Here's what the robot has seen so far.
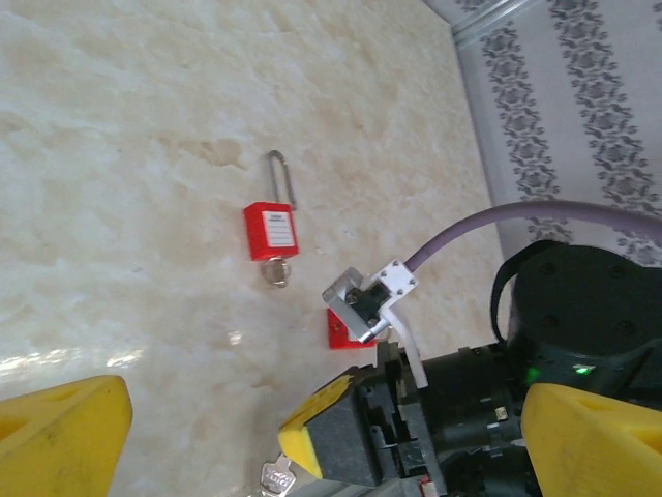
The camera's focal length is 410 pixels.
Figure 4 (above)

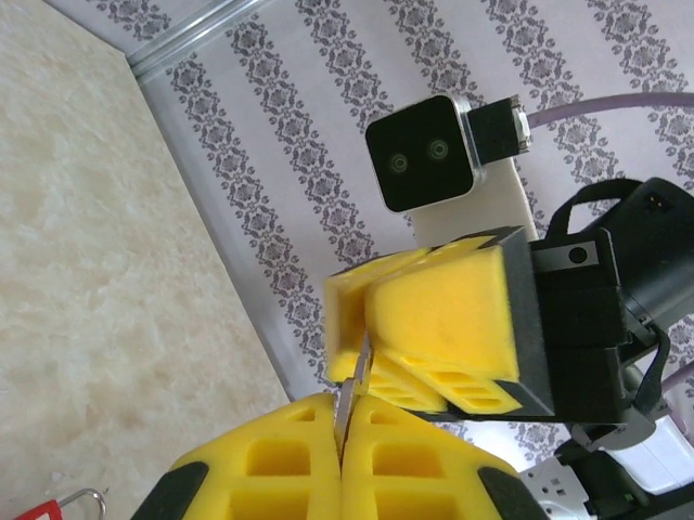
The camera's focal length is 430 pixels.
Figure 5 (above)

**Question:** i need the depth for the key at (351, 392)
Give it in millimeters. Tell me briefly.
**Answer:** Estimated at 87 mm.

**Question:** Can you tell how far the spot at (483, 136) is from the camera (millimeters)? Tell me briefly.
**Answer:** 173 mm.

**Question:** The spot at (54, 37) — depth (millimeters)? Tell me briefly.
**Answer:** I'd estimate 559 mm.

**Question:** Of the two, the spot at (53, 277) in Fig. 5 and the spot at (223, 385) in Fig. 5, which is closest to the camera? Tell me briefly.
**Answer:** The nearer one is the spot at (53, 277) in Fig. 5.

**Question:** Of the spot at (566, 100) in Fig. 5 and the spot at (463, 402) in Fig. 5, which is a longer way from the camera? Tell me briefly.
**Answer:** The spot at (566, 100) in Fig. 5, it's more distant.

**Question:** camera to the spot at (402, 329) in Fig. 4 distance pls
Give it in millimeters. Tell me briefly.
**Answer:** About 237 mm from the camera.

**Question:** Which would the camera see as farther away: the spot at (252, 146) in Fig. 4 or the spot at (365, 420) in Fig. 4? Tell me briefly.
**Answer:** The spot at (252, 146) in Fig. 4 is farther.

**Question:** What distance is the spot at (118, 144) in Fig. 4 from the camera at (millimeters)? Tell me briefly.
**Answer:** 279 mm.

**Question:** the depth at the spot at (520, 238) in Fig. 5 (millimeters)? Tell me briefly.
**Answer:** The spot at (520, 238) in Fig. 5 sits about 132 mm away.

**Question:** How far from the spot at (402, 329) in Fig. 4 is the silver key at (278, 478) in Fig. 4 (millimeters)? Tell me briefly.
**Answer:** ~165 mm

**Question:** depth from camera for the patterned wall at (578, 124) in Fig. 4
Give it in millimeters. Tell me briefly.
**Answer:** The depth is 726 mm.

